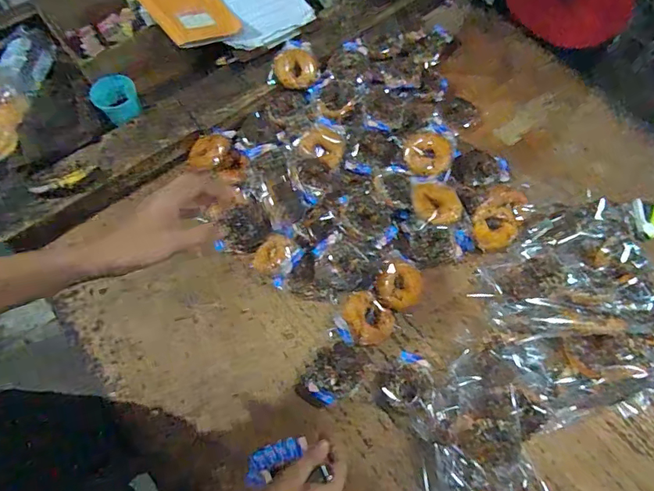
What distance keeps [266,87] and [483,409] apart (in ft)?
2.559

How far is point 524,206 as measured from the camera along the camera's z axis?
35.68 inches

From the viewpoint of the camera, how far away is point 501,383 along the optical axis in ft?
2.491

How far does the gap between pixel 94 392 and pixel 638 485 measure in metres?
0.914

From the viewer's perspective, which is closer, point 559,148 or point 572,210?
point 572,210

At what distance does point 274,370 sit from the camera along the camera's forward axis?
82.2 centimetres

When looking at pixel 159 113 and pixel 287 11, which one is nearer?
pixel 159 113

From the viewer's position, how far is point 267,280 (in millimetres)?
885

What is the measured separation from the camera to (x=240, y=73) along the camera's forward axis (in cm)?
103.2

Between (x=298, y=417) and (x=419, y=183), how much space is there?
1.555ft

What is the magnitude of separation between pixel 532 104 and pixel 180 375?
95.8 cm

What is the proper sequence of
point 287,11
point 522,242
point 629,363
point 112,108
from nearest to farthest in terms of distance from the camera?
1. point 629,363
2. point 522,242
3. point 112,108
4. point 287,11

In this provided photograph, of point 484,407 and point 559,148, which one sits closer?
point 484,407

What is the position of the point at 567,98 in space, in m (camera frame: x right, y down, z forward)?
(0.562, -0.342, 1.063)

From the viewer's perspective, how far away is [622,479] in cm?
74.3

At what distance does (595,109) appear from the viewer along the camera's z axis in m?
1.034

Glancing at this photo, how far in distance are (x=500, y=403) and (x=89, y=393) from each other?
26.64 inches

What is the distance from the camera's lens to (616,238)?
855 millimetres

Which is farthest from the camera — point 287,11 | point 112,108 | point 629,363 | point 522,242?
point 287,11

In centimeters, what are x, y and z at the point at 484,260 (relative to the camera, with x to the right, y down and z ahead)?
(30.4, 3.0, 89.0)

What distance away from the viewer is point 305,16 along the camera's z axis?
3.564 ft

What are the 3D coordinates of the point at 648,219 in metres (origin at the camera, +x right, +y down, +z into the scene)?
(0.643, -0.052, 0.902)

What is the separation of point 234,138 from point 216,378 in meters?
0.476
